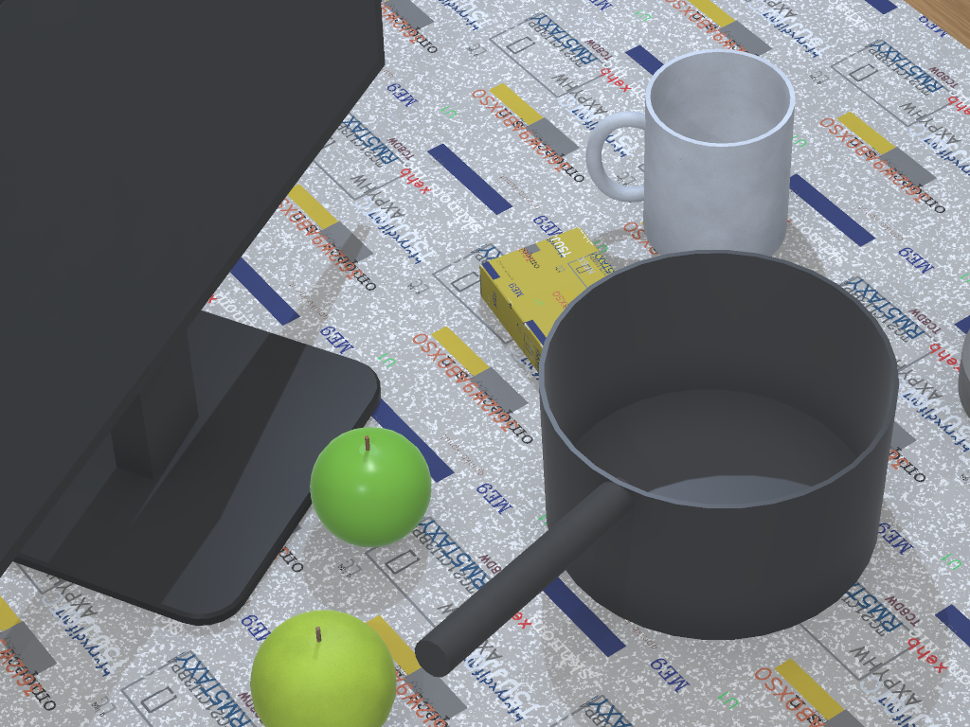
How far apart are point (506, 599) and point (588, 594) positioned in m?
0.180

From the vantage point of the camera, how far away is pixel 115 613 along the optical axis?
5.591 feet

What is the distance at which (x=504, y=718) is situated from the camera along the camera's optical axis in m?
1.645

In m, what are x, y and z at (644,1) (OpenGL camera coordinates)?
(0.111, 0.251, -2.075)

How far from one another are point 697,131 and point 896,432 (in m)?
0.254

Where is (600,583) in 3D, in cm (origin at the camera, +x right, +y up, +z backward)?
(6.5, -12.4, -168.5)

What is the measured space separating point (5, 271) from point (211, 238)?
0.234 meters

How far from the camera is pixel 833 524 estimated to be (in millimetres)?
1637

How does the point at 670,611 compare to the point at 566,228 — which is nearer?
the point at 670,611

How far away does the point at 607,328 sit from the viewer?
1.745m

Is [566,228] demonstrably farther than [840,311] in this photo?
Yes

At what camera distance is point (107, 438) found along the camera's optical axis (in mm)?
1786

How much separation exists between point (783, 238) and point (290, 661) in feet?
1.610

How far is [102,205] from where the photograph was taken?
1573 millimetres

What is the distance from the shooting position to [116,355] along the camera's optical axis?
5.390ft

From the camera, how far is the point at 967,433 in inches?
70.25
